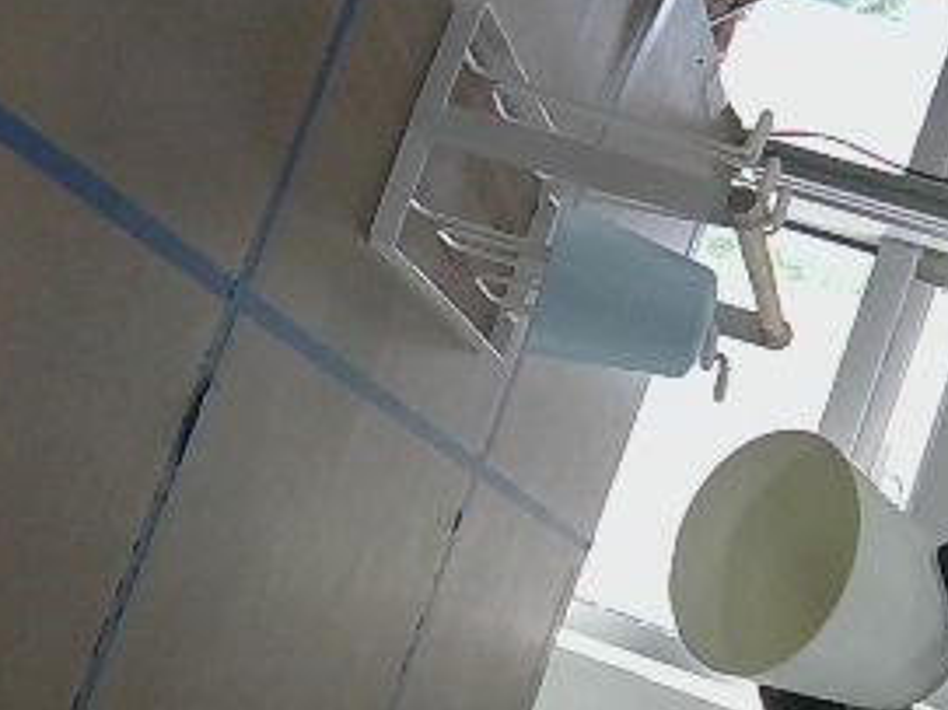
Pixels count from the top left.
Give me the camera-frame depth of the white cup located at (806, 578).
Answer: Roughly 55.7 centimeters.
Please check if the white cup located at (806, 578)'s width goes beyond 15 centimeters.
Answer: No.
